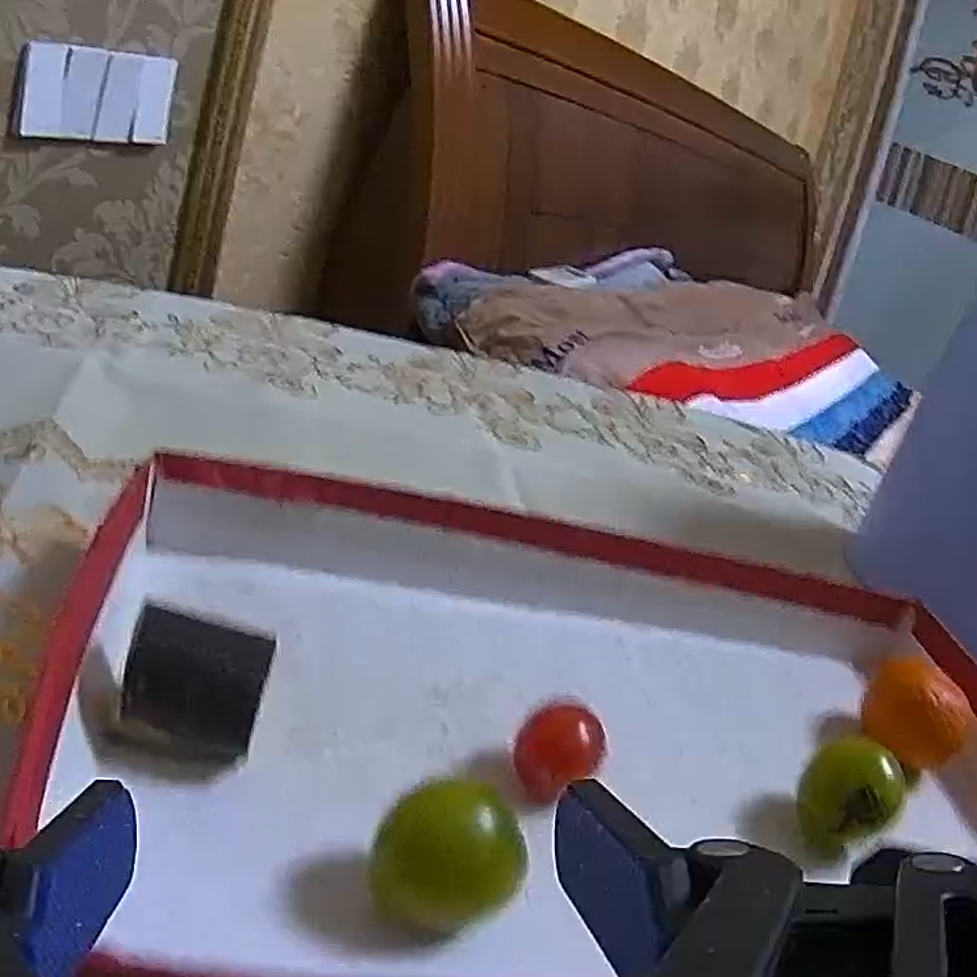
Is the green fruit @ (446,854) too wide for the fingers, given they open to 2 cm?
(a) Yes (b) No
a
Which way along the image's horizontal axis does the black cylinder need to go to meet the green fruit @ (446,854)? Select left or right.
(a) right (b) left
a
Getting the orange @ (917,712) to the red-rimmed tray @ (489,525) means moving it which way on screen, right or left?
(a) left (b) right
a
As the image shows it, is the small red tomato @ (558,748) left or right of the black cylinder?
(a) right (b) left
a
